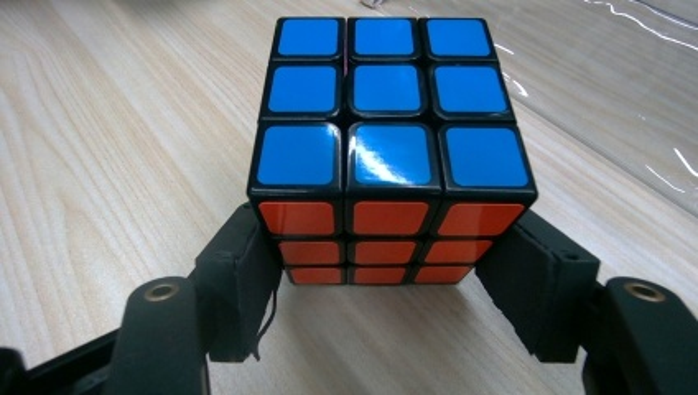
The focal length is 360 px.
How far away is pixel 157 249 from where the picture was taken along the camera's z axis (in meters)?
0.122

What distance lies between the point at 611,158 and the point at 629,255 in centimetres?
4.2

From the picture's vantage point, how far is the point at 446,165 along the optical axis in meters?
0.062

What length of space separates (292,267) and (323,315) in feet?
0.097

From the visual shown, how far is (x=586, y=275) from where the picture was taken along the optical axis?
63mm

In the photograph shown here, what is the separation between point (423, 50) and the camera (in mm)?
76

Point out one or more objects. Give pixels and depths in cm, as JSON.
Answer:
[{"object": "cube", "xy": [389, 147], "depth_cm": 6.4}]

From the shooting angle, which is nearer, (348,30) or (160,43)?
(348,30)

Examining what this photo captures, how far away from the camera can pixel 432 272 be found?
0.093 meters

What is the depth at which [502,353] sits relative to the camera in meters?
0.105

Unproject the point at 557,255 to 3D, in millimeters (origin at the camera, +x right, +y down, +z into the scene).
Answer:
(38, 10, 64)

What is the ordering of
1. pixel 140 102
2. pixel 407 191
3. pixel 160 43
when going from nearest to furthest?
pixel 407 191 → pixel 140 102 → pixel 160 43

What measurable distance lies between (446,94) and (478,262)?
0.141 feet

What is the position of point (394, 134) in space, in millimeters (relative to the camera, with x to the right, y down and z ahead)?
(9, -12, 66)

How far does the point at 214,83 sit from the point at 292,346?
121mm

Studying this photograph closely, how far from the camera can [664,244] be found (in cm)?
12.3

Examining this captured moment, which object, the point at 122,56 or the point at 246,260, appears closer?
the point at 246,260

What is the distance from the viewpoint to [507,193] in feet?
0.199
